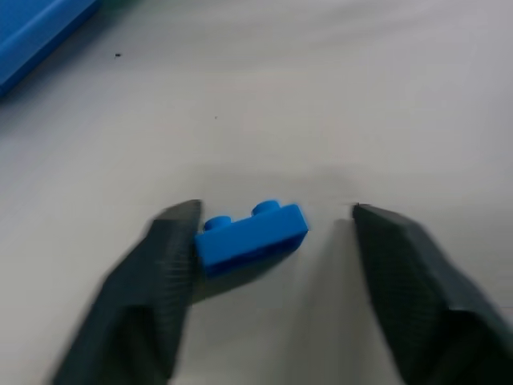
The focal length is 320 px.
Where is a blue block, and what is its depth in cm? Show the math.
Pixel: (275, 230)
Opposite edges: (198, 252), (303, 218)
Size in pixels = sqrt((303 - 198)^2 + (252 - 218)^2) = 110 px
Physical size: about 3.0 cm
Depth = focal length * physical size / size in pixels = 320 * 3.0 / 110 = 8.7 cm
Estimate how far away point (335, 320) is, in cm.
8.7
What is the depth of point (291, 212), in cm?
8.8
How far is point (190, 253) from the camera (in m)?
0.087
